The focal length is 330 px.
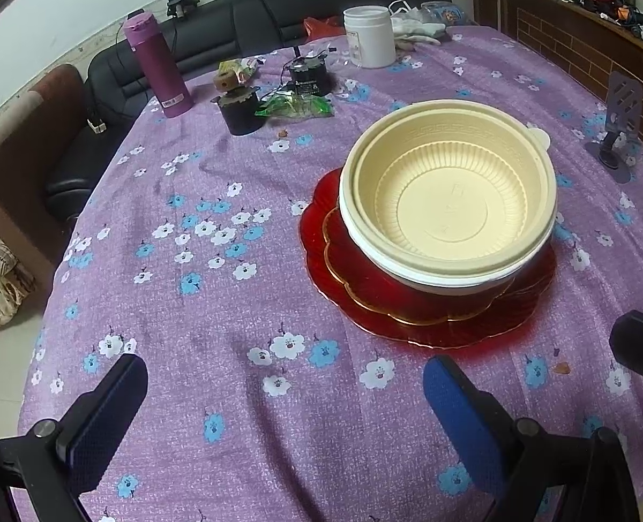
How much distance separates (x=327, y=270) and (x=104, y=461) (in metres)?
0.192

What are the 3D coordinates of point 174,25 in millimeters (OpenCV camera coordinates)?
(-660, -1126, 1154)

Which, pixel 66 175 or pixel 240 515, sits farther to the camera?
pixel 66 175

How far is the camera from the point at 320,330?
0.842 feet

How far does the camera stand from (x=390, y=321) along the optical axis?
0.213 metres

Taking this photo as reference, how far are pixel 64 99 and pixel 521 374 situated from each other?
6.491 ft

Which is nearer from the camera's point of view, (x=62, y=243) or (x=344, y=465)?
(x=344, y=465)

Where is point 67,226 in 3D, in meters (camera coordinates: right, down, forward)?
(-1.161, -0.163, 1.180)

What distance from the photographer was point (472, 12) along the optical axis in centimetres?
127.7

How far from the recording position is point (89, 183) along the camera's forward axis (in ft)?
3.513

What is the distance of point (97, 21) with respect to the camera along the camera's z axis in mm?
1106

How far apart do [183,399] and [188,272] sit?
0.430 feet

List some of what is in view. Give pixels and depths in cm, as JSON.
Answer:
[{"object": "small black pot", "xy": [240, 110], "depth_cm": 42.5}, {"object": "purple flowered cloth", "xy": [234, 328], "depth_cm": 26.7}, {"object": "purple flask", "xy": [159, 66], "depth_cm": 48.1}, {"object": "white lidded plastic jar", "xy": [369, 36], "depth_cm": 47.2}]

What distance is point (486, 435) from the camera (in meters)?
0.070

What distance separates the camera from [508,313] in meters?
0.196

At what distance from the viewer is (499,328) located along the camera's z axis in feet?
0.618

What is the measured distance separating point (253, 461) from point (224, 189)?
300 mm

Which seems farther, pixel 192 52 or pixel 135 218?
pixel 192 52
